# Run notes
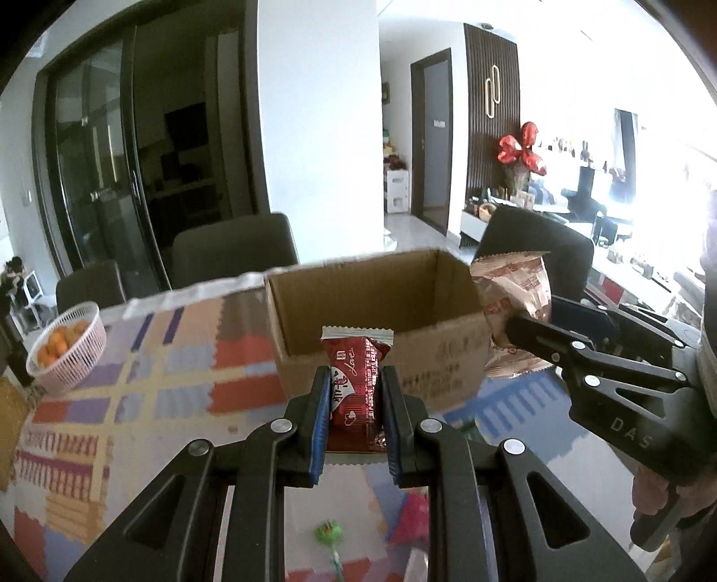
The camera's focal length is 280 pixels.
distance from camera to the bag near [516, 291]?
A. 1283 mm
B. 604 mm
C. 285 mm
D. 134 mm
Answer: D
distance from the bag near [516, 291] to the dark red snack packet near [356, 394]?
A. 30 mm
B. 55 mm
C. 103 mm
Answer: C
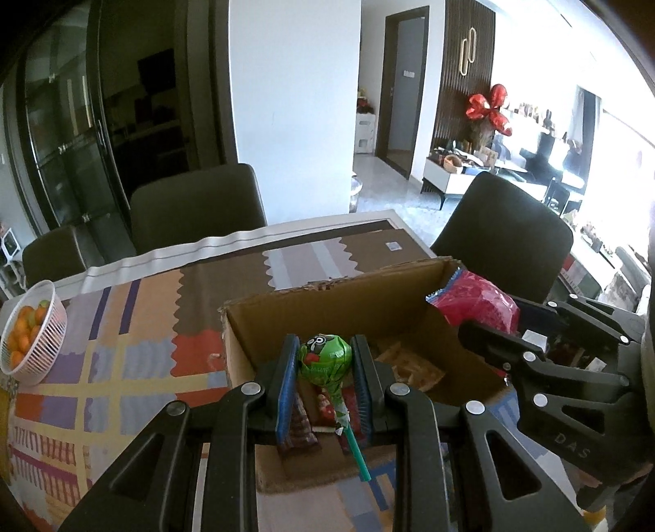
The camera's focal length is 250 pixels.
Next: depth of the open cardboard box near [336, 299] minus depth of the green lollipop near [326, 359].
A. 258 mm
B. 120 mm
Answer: B
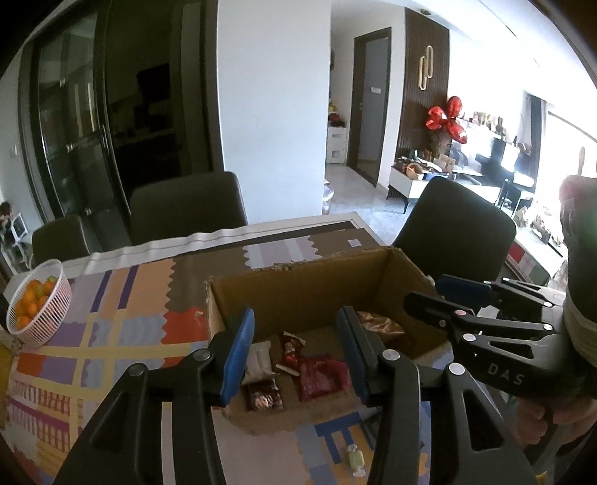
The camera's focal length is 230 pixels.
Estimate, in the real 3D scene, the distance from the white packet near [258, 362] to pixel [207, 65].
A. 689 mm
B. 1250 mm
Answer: B
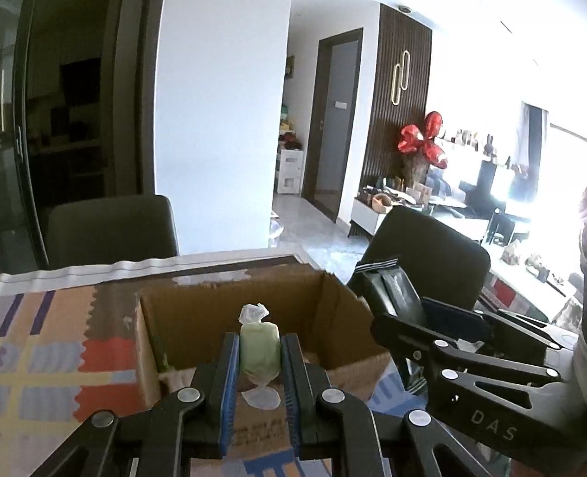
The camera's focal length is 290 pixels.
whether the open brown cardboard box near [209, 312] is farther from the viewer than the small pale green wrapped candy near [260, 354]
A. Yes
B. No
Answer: A
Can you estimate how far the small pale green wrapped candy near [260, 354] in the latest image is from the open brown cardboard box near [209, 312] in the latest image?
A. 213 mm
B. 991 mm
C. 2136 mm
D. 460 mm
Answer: A
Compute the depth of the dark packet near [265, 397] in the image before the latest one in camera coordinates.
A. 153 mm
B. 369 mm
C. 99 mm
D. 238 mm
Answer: D
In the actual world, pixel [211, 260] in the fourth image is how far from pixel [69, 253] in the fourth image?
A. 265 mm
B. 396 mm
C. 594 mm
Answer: B
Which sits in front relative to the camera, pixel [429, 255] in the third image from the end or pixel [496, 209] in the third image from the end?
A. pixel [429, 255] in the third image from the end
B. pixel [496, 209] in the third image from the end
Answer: A
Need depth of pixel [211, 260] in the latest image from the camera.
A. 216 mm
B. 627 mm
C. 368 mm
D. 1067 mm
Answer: B
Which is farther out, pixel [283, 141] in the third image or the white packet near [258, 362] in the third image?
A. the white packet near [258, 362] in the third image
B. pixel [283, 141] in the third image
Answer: B
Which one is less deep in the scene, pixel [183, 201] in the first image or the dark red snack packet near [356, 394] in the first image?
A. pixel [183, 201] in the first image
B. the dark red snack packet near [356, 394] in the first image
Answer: B
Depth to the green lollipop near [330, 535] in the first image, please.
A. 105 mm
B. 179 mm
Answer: B
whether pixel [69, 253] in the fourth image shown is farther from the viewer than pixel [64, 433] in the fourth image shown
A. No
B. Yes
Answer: B
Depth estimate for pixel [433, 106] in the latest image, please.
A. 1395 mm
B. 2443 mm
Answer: B
